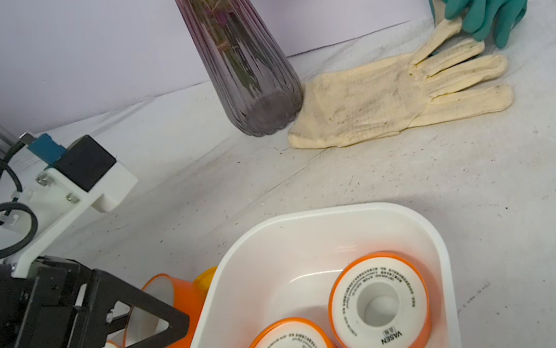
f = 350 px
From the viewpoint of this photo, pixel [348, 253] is 27 centimeters away.
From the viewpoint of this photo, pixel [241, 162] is 45 centimeters away.
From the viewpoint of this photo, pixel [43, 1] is 59 centimeters away.
